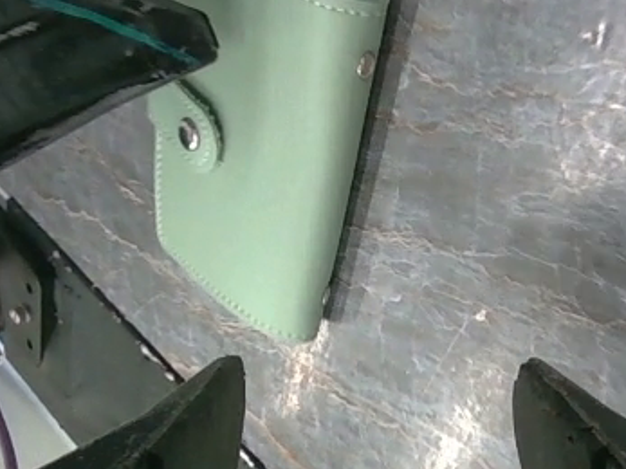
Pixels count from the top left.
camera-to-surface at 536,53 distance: 6.0 inches.
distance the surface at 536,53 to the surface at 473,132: 1.0 inches.
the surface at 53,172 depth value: 13.3 inches.
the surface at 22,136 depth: 6.9 inches.
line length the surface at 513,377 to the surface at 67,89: 5.1 inches.
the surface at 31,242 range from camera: 14.7 inches.
